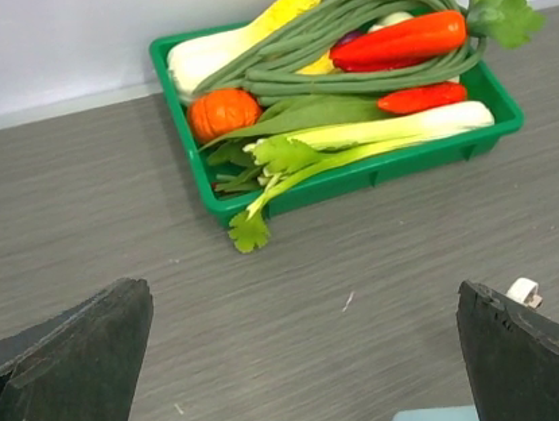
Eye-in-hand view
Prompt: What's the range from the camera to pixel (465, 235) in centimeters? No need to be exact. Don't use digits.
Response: fifty-seven centimetres

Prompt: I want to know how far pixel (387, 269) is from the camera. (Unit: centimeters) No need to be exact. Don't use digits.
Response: fifty-four centimetres

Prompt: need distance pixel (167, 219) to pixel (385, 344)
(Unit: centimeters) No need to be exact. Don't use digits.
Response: twenty-six centimetres

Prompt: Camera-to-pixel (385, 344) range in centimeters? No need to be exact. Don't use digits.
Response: fifty centimetres

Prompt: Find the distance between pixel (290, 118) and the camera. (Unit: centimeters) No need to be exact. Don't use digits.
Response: fifty-four centimetres

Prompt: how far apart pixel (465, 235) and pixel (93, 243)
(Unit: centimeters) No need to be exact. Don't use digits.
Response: thirty-nine centimetres

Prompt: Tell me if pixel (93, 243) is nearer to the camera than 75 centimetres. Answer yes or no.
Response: yes

